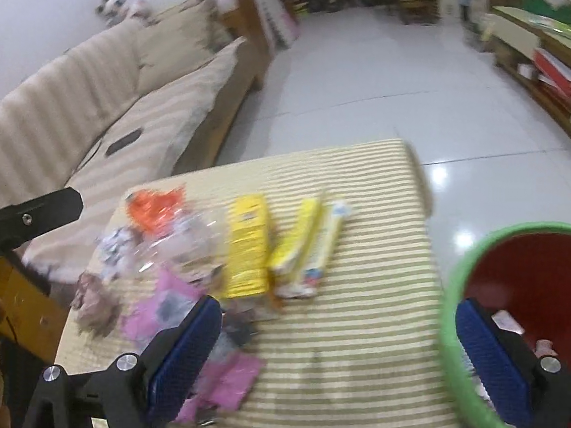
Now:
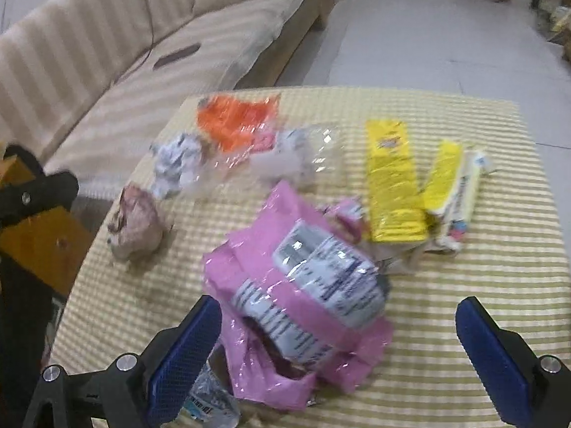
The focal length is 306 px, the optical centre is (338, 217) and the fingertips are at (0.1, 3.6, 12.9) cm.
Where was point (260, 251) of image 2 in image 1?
[152, 318]
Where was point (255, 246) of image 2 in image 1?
[149, 315]
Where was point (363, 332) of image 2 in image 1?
[227, 366]
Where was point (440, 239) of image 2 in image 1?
[294, 287]
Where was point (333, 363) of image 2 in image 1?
[213, 392]
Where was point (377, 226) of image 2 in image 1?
[228, 287]
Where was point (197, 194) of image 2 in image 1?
[133, 274]
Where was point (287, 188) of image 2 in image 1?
[165, 269]
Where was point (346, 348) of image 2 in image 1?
[218, 378]
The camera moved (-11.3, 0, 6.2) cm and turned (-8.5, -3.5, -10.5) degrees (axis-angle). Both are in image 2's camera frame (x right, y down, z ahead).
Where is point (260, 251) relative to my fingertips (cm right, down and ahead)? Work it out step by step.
Same point in image 1: (152, 318)
Lens distortion: too large to triangulate
Depth by eye ≈ 16.7 cm
Right of the camera ≈ -4.3 cm
Down from the camera ≈ 2.0 cm
Offset = (right, down, depth) - fingertips = (-4.3, 2.0, 16.7) - (0.1, 3.6, 12.9) = (-4.4, -1.6, 3.8) cm
Is that point where the fingertips would close? no
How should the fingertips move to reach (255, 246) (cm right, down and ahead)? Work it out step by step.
Same point in image 1: (149, 315)
Lens distortion: too large to triangulate
Depth by eye ≈ 17.1 cm
Right of the camera ≈ -4.8 cm
Down from the camera ≈ 1.7 cm
Offset = (right, down, depth) - fingertips = (-4.8, 1.7, 17.1) - (0.1, 3.6, 12.9) = (-4.9, -1.9, 4.2) cm
Is that point where the fingertips would close? no
